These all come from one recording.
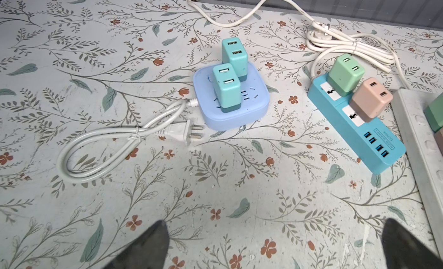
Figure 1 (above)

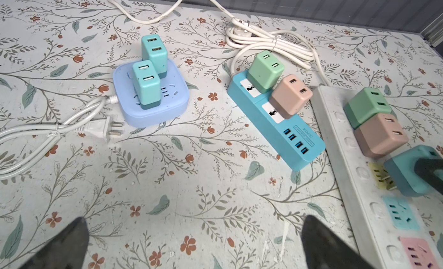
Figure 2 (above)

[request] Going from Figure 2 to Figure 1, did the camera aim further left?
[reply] yes
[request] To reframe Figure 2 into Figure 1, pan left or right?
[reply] left
